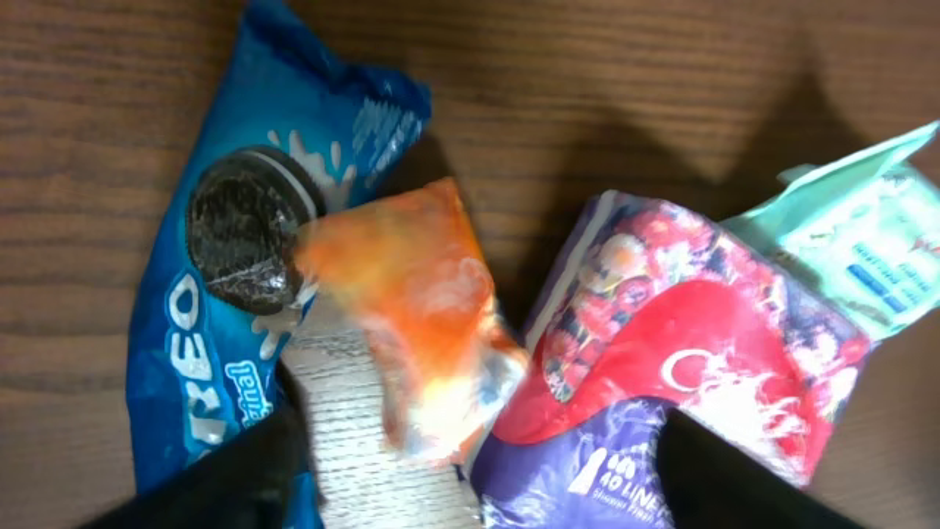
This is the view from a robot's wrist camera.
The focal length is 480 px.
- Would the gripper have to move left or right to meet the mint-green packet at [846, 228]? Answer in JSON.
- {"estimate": "right"}
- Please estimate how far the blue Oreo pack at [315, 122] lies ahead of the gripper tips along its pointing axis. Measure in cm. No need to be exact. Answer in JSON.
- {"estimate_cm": 6}
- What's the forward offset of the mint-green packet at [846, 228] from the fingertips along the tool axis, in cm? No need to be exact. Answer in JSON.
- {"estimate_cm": 10}
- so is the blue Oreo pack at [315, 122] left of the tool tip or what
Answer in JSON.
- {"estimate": true}
